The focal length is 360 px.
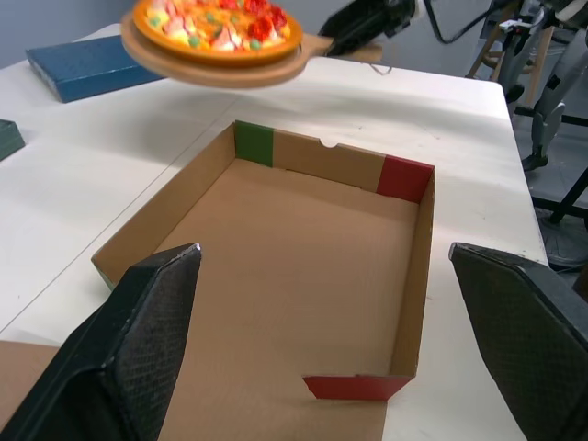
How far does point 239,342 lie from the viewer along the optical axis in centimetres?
25.3

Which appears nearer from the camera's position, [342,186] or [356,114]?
[342,186]

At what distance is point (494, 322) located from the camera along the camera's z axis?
81mm

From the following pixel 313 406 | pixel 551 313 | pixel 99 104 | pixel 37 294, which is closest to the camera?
pixel 551 313

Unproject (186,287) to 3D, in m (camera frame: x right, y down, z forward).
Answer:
(-0.027, 0.015, 0.088)

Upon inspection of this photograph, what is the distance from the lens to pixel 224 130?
382 millimetres

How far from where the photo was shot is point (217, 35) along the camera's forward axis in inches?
13.09

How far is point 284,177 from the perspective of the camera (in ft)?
1.294

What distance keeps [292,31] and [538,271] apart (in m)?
0.360

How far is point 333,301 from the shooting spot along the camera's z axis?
0.281m

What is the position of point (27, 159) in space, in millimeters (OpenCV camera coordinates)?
(-310, -74, 409)

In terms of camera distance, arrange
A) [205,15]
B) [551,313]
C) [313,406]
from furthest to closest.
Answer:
[205,15], [313,406], [551,313]

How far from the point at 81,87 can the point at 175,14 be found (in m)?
0.258

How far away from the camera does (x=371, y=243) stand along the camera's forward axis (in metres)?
0.330

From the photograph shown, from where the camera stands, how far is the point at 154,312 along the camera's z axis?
0.226 ft

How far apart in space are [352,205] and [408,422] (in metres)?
0.201

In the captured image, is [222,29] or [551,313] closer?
[551,313]

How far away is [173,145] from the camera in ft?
1.433

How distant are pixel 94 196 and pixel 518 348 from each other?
15.27 inches

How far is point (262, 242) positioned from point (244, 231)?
0.067 ft

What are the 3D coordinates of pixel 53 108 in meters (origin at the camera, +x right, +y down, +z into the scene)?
(-0.340, -0.160, 0.498)

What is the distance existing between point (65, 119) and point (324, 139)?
34.5 cm

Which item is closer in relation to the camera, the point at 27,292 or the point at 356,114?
the point at 27,292
